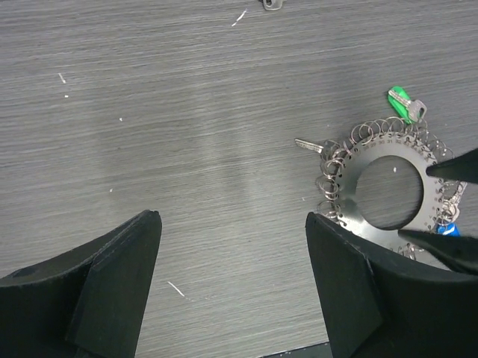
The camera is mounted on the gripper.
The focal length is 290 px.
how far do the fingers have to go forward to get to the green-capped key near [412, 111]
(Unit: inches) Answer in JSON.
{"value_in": 7.4}
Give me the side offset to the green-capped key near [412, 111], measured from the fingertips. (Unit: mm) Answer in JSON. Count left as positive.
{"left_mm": -201}
